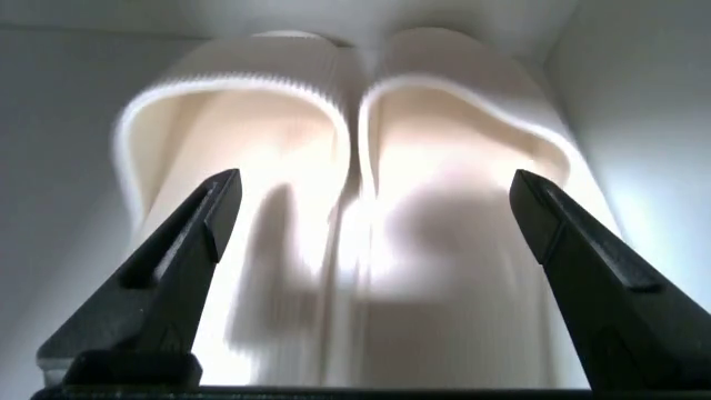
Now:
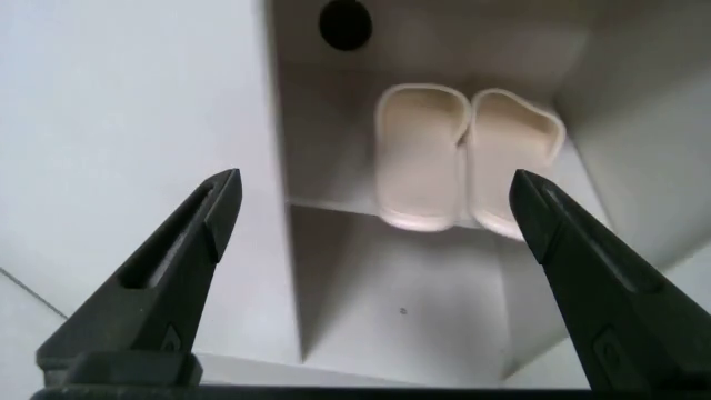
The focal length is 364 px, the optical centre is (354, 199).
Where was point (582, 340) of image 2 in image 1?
on the gripper
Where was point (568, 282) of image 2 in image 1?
on the gripper
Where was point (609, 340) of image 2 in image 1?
on the gripper
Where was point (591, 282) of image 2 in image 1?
on the gripper
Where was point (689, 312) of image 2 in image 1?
on the gripper
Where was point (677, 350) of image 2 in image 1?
on the gripper
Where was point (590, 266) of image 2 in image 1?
on the gripper
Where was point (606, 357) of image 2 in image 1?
on the gripper
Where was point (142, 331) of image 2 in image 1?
on the gripper
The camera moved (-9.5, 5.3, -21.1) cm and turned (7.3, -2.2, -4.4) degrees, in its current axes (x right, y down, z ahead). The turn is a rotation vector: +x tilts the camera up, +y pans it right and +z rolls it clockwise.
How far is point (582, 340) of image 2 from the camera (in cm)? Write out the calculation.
Match in image 1: it moves with the camera, so can't triangulate
Depth by eye: about 8.7 cm
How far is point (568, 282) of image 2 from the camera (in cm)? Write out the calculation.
Match in image 1: it moves with the camera, so can't triangulate
Depth by eye: about 9.2 cm
